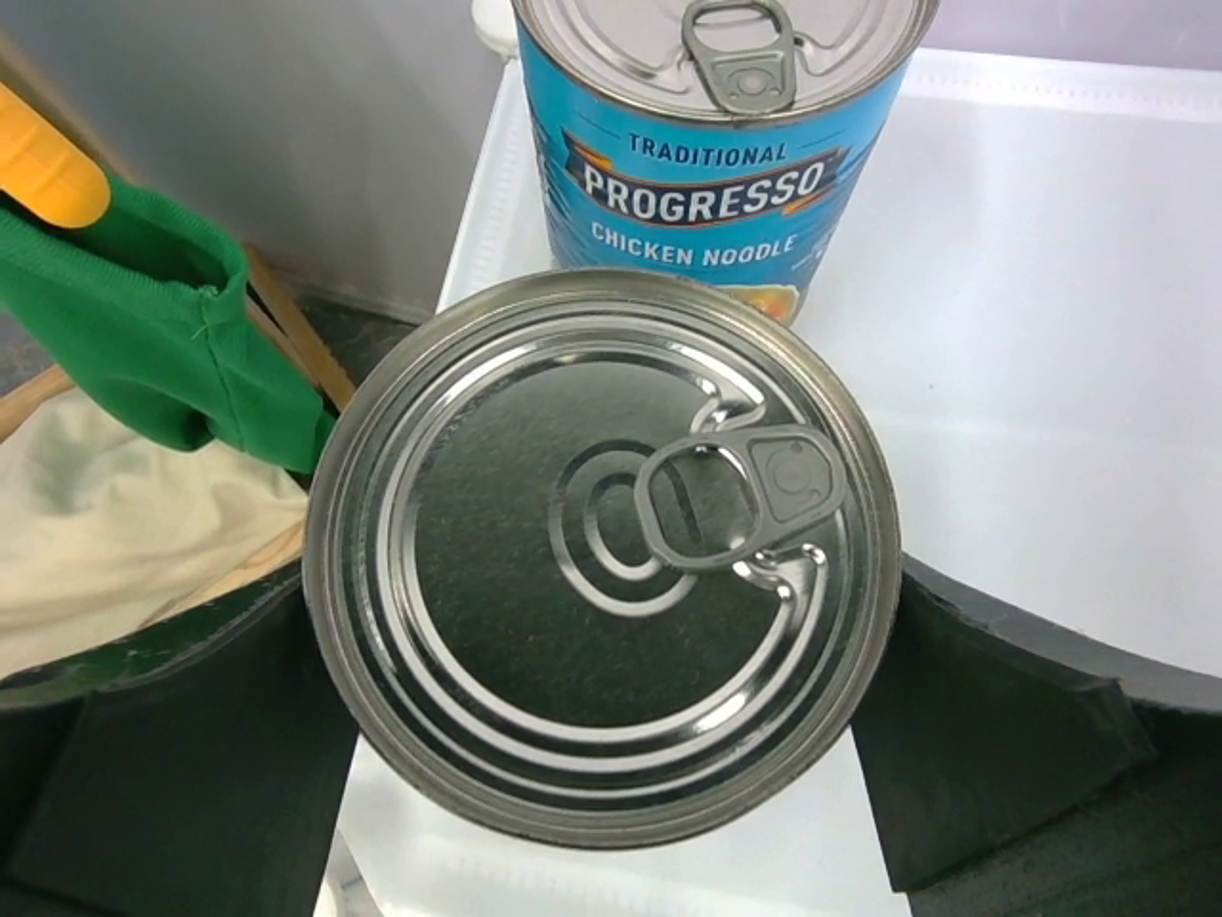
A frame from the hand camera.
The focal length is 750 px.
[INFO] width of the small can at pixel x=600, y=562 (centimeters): 8
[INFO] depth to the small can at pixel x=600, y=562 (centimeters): 10
